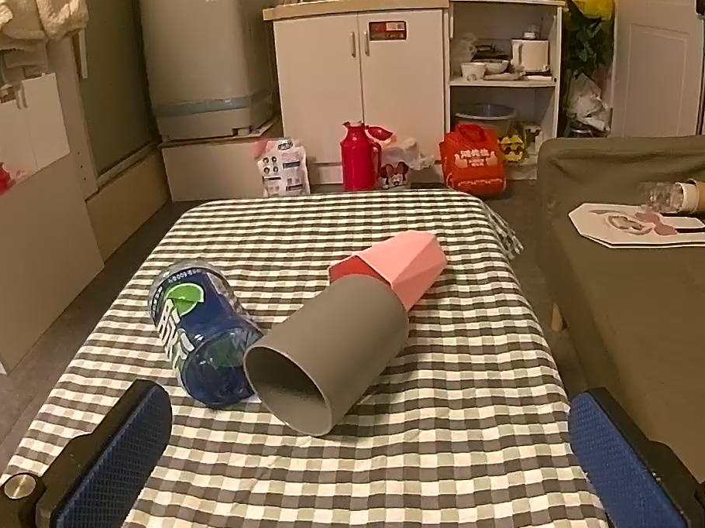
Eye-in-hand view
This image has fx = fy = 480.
Query: Would a person carrying the blue-labelled bottle over to the grey cup @ column 324, row 358 have to move it toward the right or the left side of the photo?
Result: Right
Query: Moving the grey cup @ column 324, row 358 toward the pink faceted cup @ column 397, row 264: up or down, as seen in the picture?
Result: Up
Query: Versus the pink faceted cup @ column 397, row 264, is the blue-labelled bottle further right or further left in the image?
Result: Left
Query: Hey, can you tell me if the grey cup @ column 324, row 358 is wider than 30 millimetres?
Result: Yes
